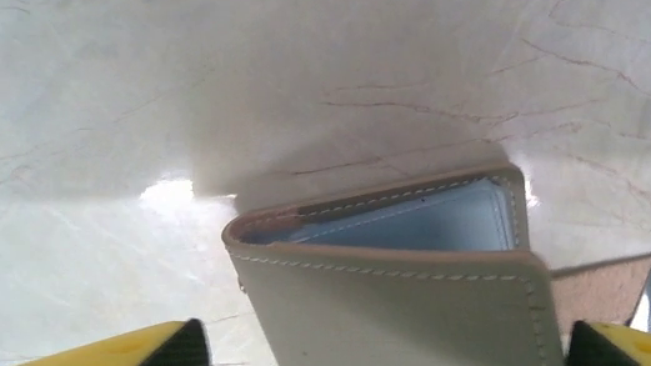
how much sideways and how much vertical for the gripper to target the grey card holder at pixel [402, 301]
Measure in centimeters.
The gripper is lined up with the grey card holder once it moves 0.3 cm right and 1.1 cm up.
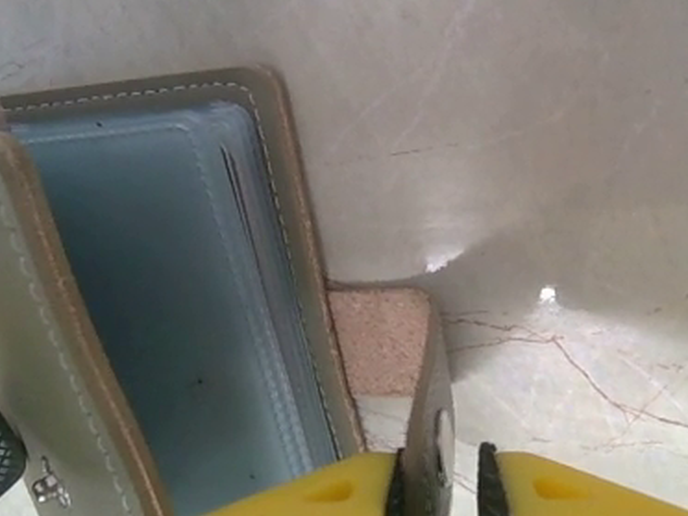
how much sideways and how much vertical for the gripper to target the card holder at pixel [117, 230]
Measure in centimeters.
The gripper is lined up with the card holder once it moves 5.1 cm left and 2.0 cm up.
